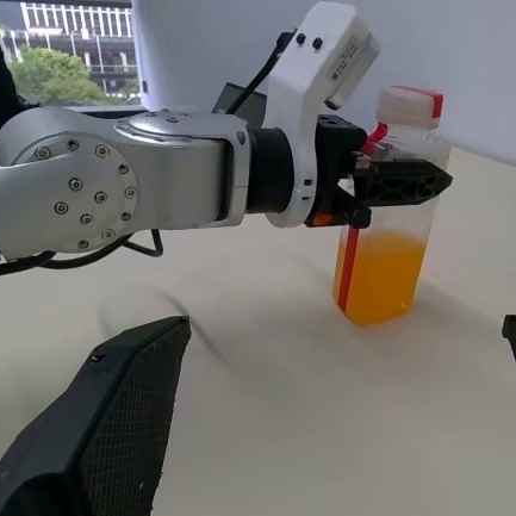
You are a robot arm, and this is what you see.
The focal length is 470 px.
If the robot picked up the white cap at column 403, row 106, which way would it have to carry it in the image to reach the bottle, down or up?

down

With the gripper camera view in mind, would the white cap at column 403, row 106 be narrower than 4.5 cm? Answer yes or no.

yes

